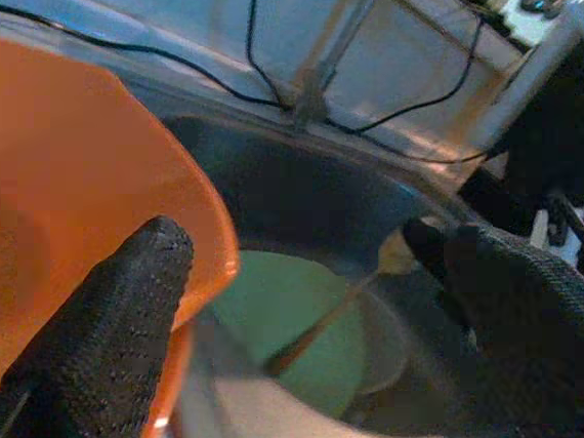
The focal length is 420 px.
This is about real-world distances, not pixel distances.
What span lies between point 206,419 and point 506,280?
0.14m

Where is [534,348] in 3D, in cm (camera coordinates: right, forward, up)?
(4.3, 7.4, -2.3)

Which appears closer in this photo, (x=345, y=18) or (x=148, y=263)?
(x=148, y=263)

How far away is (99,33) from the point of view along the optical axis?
420mm

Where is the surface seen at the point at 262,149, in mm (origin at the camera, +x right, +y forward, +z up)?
(-36, 504, 84)

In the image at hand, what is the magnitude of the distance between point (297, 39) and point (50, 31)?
287mm

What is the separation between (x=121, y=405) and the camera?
0.206 ft

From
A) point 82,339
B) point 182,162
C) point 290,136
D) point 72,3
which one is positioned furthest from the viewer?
point 290,136

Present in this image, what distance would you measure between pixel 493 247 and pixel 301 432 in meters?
0.14

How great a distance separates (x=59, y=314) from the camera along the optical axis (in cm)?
6.6

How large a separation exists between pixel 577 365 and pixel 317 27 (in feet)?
1.78

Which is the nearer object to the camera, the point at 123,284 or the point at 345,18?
the point at 123,284

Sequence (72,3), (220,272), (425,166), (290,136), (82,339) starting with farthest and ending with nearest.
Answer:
(425,166)
(290,136)
(72,3)
(220,272)
(82,339)

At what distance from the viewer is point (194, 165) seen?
0.20 metres

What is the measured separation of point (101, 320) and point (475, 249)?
0.07m

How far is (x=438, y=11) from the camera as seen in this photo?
582 mm

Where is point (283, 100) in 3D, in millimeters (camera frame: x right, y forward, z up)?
(-12, 567, 163)

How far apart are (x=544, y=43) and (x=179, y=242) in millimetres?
545

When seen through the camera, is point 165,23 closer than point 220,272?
No

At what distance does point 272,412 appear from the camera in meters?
0.19

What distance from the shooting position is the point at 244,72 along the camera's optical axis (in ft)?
1.73

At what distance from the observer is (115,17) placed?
0.43m

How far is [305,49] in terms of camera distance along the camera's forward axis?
0.55m
